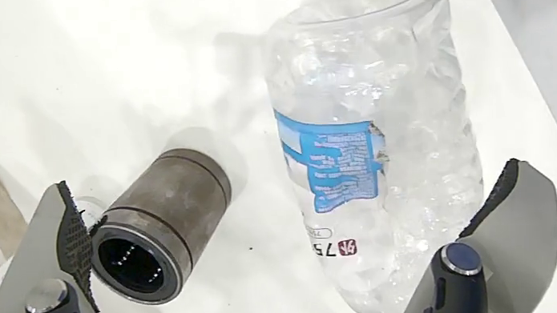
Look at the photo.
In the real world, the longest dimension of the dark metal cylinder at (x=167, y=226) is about 8.2 centimetres.
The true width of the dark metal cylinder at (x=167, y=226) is 4.8 centimetres.
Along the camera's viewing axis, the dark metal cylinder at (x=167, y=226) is 17.8 centimetres out.
